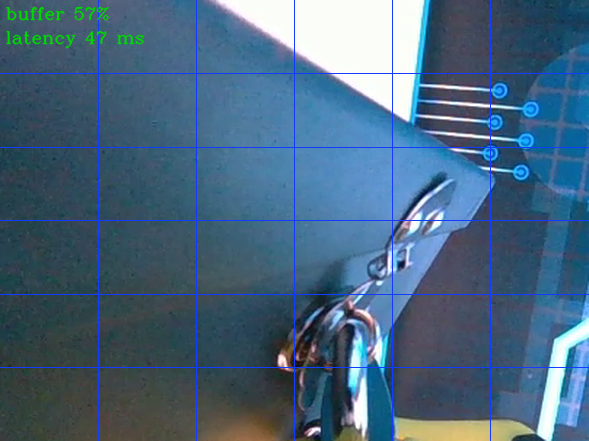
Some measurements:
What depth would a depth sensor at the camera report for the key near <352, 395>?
About 82 mm

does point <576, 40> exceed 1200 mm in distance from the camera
No

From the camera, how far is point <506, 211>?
About 673 mm

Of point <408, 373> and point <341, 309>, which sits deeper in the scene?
Point <408, 373>

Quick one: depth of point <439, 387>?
About 718 mm

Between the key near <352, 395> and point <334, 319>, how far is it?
About 16 mm

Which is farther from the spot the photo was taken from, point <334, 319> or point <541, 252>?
Point <541, 252>

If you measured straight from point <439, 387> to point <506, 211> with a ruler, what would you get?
About 246 mm

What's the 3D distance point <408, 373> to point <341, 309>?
About 679 mm

